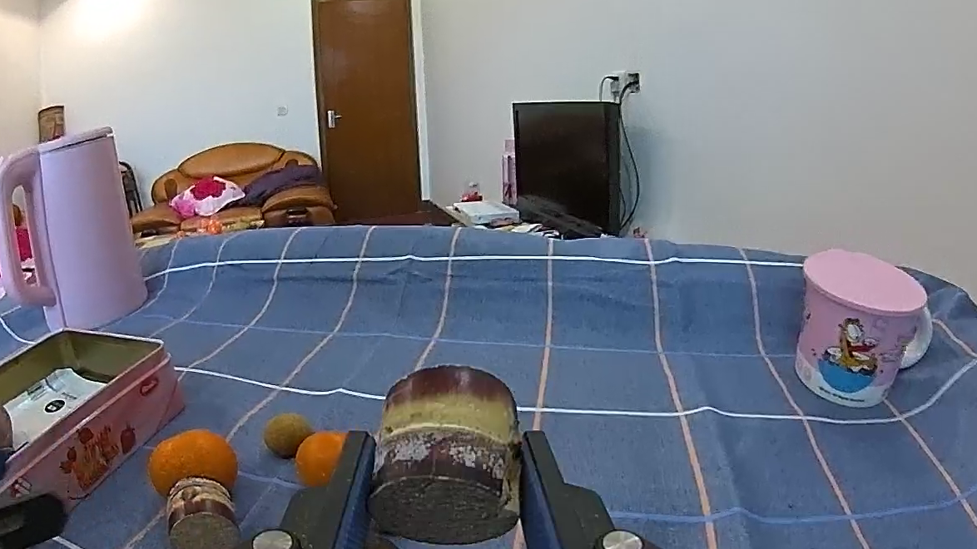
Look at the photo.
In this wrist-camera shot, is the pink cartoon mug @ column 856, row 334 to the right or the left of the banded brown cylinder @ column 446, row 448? right
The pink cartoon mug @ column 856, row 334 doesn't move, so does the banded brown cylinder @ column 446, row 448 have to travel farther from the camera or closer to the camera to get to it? farther
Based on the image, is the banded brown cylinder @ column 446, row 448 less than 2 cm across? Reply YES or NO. NO
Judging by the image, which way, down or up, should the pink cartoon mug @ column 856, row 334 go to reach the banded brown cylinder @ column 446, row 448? down
